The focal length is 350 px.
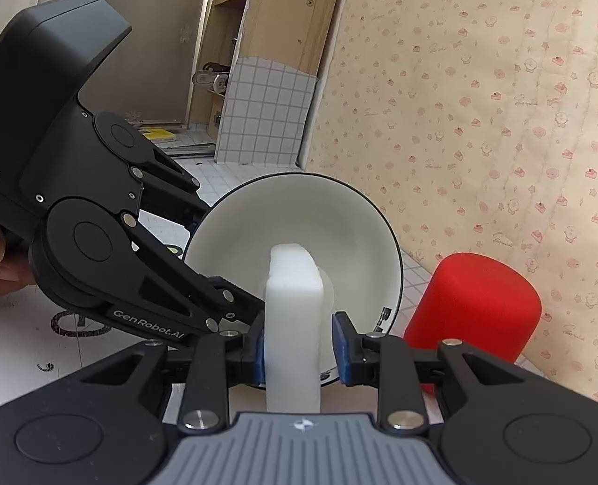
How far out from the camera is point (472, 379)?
0.218ft

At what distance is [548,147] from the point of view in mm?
218

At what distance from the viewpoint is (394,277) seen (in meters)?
0.167

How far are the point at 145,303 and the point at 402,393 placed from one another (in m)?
0.096

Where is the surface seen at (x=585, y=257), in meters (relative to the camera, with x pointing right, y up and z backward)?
(0.217, -0.012, -0.199)

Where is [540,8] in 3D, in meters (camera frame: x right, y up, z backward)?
(0.202, 0.197, -0.190)

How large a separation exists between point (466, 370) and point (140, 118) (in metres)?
0.658

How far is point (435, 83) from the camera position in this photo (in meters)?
0.307

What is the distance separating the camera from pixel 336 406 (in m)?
0.178

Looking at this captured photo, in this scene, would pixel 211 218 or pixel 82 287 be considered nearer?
pixel 82 287

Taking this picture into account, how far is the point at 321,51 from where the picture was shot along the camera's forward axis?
1.509 feet

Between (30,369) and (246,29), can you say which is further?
(246,29)

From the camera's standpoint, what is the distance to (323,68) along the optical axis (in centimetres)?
46.9

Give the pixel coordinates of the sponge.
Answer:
(295, 305)

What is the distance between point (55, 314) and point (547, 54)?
15.96 inches

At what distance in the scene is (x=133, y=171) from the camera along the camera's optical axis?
0.162 meters

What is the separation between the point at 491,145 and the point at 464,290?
16.7 centimetres

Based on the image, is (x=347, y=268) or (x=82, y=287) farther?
(x=347, y=268)
